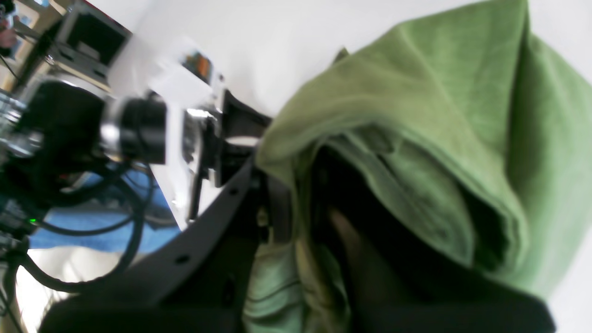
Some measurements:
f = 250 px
How far away does pixel x=186, y=261 sit from the point where this was shot, in centimeters? Number only.
5.7
Camera-to-pixel x=202, y=249 range, in centimeters? Number only.
6.0
Estimate the real-world distance between pixel x=202, y=249 and pixel x=186, y=261. [centimeters] Number only.
0.5
